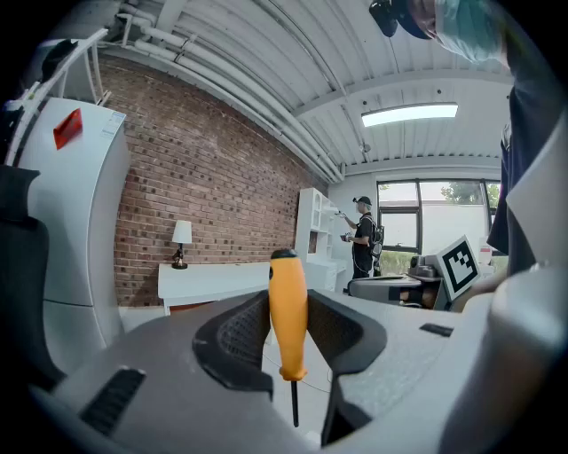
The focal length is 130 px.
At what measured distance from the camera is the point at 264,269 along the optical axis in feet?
4.545

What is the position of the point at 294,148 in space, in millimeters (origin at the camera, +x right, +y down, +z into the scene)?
(166, -1368, 2205)

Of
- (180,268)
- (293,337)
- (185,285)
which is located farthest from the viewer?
(180,268)

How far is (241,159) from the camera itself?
147.6 cm

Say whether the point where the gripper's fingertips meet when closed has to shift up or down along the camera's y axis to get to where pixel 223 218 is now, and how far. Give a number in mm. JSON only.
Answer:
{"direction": "up", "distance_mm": 118}

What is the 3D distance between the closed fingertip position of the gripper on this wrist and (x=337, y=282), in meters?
3.034

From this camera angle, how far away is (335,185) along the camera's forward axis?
128.64 inches

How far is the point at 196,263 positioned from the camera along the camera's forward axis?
1115 millimetres

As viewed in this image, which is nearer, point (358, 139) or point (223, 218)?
point (223, 218)

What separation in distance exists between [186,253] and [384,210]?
11.910 feet

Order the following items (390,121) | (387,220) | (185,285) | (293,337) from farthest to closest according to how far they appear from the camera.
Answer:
(387,220)
(390,121)
(185,285)
(293,337)

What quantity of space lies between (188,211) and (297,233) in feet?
5.186

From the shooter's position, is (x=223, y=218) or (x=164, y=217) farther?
(x=223, y=218)

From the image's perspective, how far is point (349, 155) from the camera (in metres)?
2.653

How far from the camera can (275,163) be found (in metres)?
1.912

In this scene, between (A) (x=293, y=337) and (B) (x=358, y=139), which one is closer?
(A) (x=293, y=337)

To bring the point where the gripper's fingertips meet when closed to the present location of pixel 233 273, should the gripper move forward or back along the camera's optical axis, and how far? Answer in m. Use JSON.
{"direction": "forward", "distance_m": 0.958}

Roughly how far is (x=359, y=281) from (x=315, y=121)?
248.8 cm

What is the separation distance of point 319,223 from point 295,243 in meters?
0.529

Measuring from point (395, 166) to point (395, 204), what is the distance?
857 millimetres

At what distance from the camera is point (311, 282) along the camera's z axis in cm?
189.1

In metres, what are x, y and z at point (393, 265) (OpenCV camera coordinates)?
(2.396, 0.904, 2.411)

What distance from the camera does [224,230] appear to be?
134.3cm

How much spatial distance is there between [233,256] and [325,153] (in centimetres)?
217.1

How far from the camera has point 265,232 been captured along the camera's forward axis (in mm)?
1796

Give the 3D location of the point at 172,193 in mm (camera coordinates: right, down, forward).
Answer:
(-975, -270, 949)

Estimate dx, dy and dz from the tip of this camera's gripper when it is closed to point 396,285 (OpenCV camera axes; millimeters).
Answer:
(134, 24, 24)
